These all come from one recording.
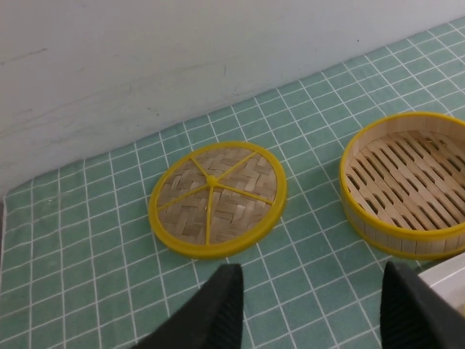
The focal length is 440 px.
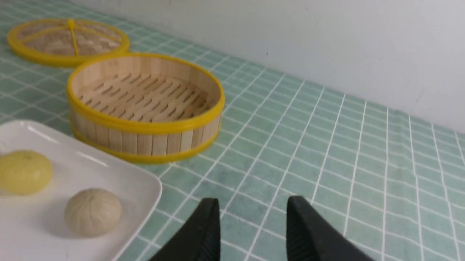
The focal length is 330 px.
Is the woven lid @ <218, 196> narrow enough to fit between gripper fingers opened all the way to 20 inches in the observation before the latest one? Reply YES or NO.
YES
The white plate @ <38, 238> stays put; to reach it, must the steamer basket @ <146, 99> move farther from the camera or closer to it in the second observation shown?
closer
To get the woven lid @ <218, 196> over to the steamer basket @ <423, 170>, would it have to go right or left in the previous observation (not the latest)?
right
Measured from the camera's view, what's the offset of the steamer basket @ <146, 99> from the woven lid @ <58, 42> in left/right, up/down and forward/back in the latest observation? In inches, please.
right 7.7, down 4.7, back 4.1
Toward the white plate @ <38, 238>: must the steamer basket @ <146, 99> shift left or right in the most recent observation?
left
